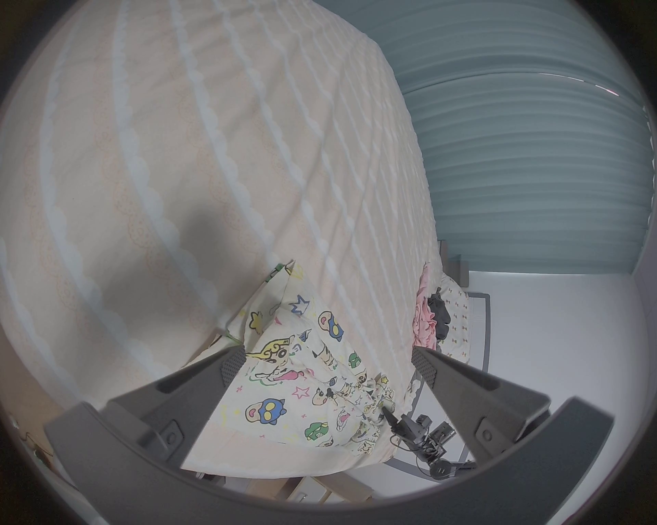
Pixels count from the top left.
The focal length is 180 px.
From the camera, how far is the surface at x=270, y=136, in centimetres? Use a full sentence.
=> Along the camera's viewing axis, the surface at x=270, y=136 is 17.5 centimetres out.
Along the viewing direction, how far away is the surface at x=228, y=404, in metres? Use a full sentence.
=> The surface at x=228, y=404 sits 0.137 metres from the camera.
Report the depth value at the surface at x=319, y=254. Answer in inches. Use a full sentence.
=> The surface at x=319, y=254 appears at a camera distance of 9.6 inches.
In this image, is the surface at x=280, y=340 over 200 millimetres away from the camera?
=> No
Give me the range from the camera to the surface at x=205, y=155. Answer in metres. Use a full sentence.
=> The surface at x=205, y=155 lies at roughly 0.126 metres from the camera.
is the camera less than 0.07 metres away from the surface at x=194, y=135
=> No
